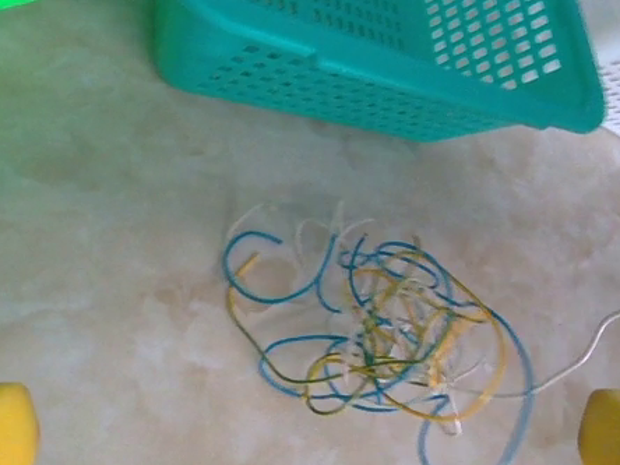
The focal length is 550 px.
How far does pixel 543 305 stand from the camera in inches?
15.48

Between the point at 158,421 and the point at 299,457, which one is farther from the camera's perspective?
the point at 299,457

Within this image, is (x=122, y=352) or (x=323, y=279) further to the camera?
(x=323, y=279)

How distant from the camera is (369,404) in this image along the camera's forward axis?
292mm

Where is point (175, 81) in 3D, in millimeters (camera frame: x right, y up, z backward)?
(-67, 75, -271)

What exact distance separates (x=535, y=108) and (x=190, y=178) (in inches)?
6.81

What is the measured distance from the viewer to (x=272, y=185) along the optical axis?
0.980 ft

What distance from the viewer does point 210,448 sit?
241 mm

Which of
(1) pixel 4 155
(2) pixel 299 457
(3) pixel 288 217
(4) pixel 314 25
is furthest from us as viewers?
(3) pixel 288 217

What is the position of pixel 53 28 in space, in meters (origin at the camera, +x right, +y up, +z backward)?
(-0.123, 0.098, -0.257)

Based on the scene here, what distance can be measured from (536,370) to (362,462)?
15.6 centimetres

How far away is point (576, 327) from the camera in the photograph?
0.406 m

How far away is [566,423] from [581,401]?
0.084 ft

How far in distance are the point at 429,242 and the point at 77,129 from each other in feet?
0.706

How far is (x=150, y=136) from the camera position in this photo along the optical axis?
0.268m

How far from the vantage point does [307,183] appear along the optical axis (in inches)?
12.27

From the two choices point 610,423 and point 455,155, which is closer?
point 610,423

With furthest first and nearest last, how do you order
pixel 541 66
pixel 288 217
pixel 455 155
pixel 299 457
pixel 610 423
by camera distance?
pixel 455 155
pixel 541 66
pixel 288 217
pixel 299 457
pixel 610 423

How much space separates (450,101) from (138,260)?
0.155m

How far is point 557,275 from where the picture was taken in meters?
0.413

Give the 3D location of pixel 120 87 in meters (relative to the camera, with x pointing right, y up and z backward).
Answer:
(-0.093, 0.072, -0.267)

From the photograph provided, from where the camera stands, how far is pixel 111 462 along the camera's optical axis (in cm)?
21.9

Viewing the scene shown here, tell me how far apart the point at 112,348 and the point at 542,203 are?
33.9 cm
